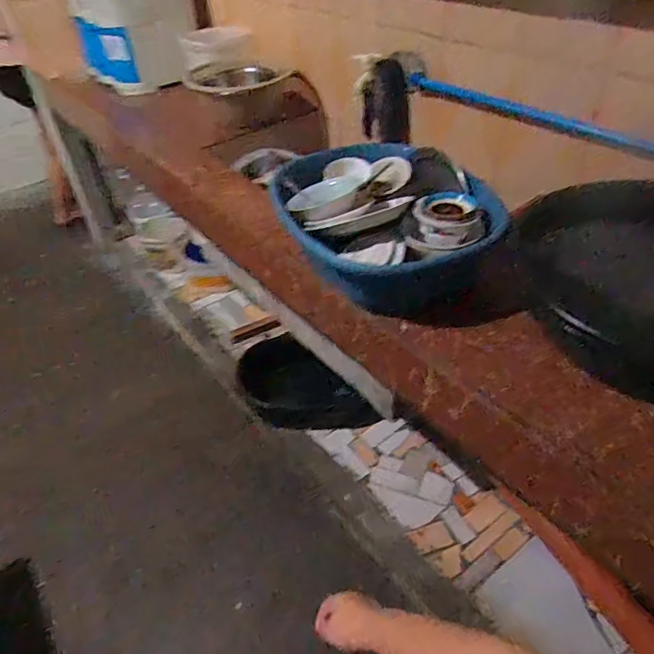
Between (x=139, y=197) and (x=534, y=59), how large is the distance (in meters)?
1.654

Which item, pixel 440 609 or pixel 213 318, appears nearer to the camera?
pixel 440 609

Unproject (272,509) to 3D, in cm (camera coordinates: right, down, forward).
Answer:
(-17.7, 59.2, 164.7)

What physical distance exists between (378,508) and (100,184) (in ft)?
5.783

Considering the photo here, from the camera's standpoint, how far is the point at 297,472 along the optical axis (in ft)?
5.331

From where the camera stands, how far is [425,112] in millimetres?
1278

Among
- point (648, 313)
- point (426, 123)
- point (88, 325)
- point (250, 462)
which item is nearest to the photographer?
point (648, 313)

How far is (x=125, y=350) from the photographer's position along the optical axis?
2.105 metres

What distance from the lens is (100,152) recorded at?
2119mm

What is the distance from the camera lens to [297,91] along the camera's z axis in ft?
5.045

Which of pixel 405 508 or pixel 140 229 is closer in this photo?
pixel 405 508

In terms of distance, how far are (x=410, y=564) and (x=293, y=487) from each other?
43.9cm

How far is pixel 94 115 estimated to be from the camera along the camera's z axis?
2029mm

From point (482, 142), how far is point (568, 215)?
1.635 feet

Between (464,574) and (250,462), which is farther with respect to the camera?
(250,462)

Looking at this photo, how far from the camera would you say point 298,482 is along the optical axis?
1.617 meters

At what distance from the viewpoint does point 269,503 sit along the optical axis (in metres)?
1.652

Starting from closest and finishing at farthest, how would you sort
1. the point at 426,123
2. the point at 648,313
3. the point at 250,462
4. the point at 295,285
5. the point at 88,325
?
the point at 648,313 < the point at 295,285 < the point at 426,123 < the point at 250,462 < the point at 88,325

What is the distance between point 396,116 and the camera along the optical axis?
133.1cm

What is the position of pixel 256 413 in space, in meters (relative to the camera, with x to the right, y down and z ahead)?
(-0.244, 0.299, 1.759)

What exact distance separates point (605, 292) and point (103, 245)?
6.857 feet

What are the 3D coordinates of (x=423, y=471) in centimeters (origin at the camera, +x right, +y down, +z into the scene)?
(28.1, 42.0, 147.8)

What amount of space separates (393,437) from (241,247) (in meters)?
0.764
